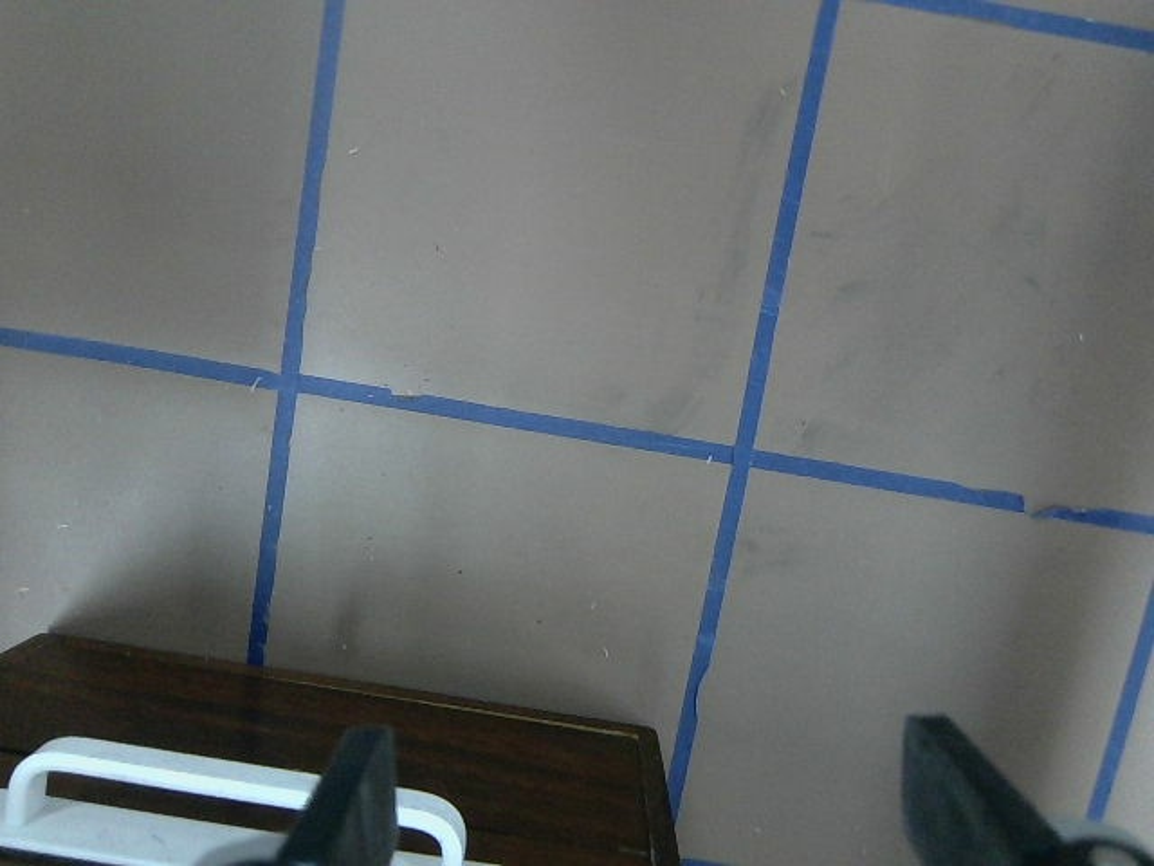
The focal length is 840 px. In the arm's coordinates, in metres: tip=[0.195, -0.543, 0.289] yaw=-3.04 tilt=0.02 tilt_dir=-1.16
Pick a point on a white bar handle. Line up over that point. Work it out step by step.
White bar handle: pixel (118, 762)
Spot straight below the gripper: (611, 499)
Gap right in the image: about -0.182 m
Gap up in the image: about -0.066 m
Image right, in the arm's axes = (cos(yaw), sin(yaw)) = (cos(-3.04), sin(-3.04)) = (-0.995, -0.101)
Image up, in the arm's axes = (-sin(yaw), cos(yaw)) = (0.101, -0.995)
Move = gap right * image right + gap up * image up = -0.182 * (-0.995, -0.101) + (-0.066) * (0.101, -0.995) = (0.174, 0.084) m
Target = tip + move = (0.195, -0.543) + (0.174, 0.084) = (0.369, -0.459) m
Distance to move = sqrt(0.174^2 + 0.084^2) = 0.193 m
Lined up before moving (within 0.02 m)? 0.193 >= 0.02, so no
